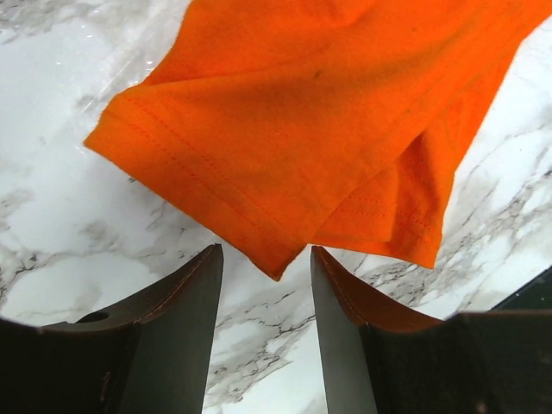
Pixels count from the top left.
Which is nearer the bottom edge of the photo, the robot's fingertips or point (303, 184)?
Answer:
the robot's fingertips
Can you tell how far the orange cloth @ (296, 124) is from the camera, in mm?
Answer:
126 millimeters
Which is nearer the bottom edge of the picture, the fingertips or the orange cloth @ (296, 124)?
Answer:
the fingertips
